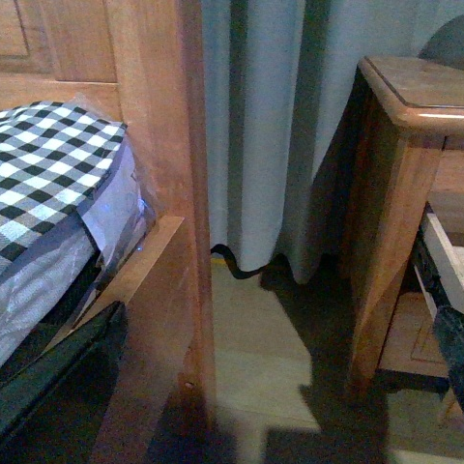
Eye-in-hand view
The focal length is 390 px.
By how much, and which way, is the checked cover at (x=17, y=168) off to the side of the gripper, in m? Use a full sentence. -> Lining my fingers up with the checked cover at (x=17, y=168) takes a sideways move of 0.156 m to the left.
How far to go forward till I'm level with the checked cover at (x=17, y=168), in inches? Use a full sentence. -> The checked cover at (x=17, y=168) lies ahead of the gripper tips, along the gripper axis, by 6.3 in.
